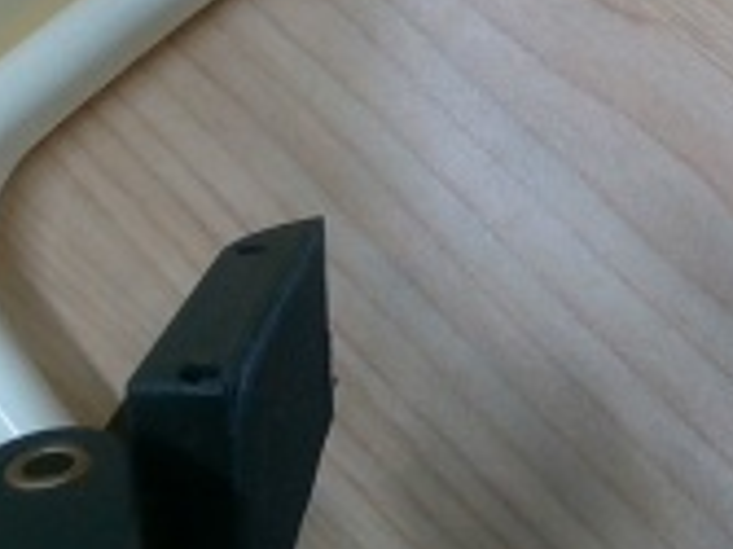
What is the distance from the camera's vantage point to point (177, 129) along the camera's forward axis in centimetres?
14.6

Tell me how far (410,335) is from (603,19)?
0.061m

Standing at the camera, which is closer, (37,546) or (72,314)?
(37,546)

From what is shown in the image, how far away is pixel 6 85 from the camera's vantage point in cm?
13.4

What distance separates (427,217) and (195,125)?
0.038 meters

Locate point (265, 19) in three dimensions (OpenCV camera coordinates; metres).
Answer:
(-0.016, -0.040, 0.152)

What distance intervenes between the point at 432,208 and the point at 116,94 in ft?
0.169

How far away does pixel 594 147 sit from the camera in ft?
0.464

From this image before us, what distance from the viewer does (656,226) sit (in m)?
0.137

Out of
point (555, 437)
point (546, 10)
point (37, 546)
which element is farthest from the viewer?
point (546, 10)

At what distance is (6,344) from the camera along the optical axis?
0.411 ft

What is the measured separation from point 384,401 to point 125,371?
36 mm

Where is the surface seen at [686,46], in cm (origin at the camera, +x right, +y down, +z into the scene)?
(5.1, -3.6, 14.7)

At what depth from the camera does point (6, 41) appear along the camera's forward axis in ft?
0.457

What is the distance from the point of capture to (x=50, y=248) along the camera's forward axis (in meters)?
0.141

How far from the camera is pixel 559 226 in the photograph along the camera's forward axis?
0.138 m

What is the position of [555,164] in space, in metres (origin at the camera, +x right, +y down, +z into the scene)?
(0.029, -0.016, 0.141)

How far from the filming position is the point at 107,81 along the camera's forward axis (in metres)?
0.142

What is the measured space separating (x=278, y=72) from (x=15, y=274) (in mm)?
48

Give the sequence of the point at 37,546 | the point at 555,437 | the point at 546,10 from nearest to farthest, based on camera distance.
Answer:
the point at 37,546, the point at 555,437, the point at 546,10

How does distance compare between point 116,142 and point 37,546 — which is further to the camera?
point 116,142

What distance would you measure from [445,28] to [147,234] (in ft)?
0.183

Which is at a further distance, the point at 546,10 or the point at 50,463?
the point at 546,10
